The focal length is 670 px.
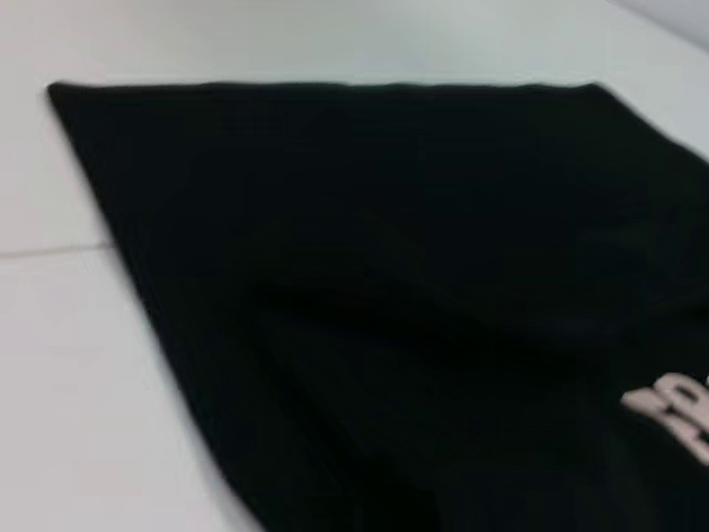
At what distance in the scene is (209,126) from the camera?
434mm

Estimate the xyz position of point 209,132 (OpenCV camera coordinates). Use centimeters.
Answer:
(-8.7, -8.7, 42.9)

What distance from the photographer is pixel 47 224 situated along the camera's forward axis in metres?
0.325

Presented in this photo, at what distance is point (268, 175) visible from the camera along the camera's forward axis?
40.6 centimetres

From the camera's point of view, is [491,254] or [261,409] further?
[491,254]

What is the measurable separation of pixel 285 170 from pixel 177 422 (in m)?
0.200

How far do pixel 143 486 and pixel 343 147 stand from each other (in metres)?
0.279

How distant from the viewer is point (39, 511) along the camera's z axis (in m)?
0.221

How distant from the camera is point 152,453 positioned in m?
0.245

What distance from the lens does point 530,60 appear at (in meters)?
0.698

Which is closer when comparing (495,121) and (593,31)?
(495,121)

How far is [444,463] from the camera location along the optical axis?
0.266 metres

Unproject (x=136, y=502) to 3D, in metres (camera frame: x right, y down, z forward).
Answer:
(-0.071, 0.079, 0.230)

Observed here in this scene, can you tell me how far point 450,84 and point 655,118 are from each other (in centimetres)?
21.2

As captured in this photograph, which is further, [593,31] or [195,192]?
[593,31]

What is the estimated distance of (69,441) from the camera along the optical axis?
0.243 m
